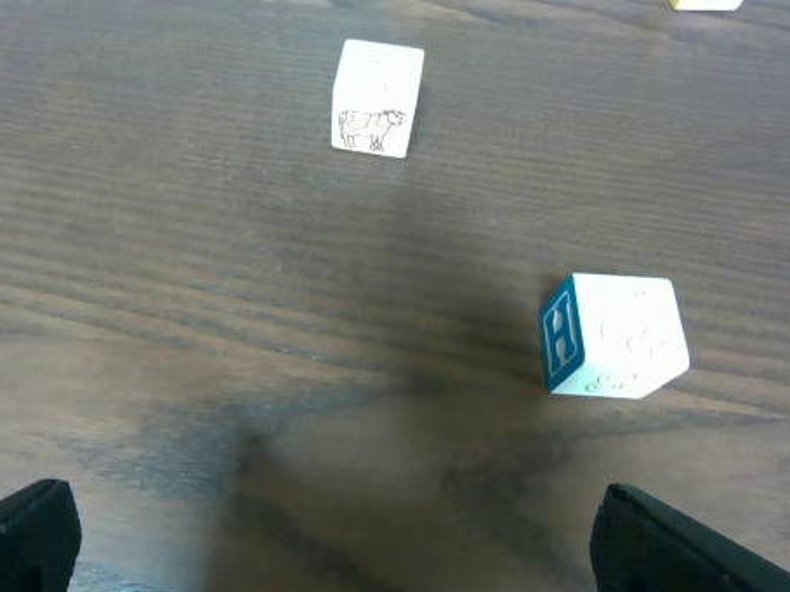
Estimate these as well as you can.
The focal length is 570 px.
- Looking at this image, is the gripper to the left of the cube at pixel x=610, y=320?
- Yes.
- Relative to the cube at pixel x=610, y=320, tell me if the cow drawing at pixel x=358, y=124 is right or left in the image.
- Left.
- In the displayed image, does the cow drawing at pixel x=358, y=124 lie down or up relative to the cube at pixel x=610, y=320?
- Up.
